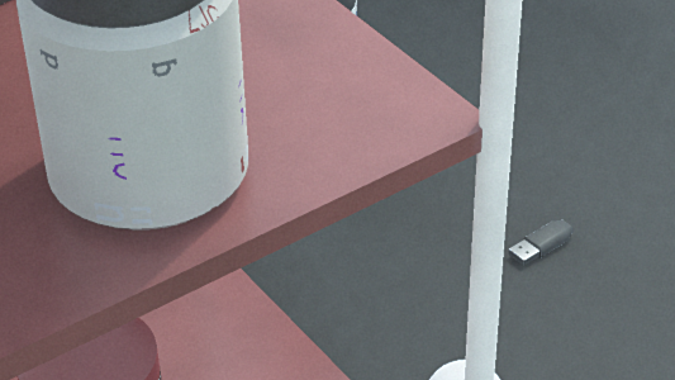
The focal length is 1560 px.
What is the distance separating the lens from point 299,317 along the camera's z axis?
82.3 centimetres

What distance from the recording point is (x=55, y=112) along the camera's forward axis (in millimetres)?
501

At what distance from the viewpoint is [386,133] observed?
1.864ft

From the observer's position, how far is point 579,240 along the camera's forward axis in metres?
0.865

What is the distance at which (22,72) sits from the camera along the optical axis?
60.0 centimetres

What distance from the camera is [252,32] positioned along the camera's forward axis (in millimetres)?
619

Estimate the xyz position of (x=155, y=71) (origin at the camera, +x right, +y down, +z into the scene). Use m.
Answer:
(-0.056, -0.036, 0.482)

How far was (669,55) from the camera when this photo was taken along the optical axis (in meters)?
0.998

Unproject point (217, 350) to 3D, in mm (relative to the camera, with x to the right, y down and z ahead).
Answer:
(-61, 81, 791)

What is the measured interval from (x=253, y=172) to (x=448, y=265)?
31.6 centimetres

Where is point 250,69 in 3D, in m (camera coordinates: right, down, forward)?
(-0.033, -0.046, 0.600)

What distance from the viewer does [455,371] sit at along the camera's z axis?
73.8cm

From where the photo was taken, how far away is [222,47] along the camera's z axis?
0.496m
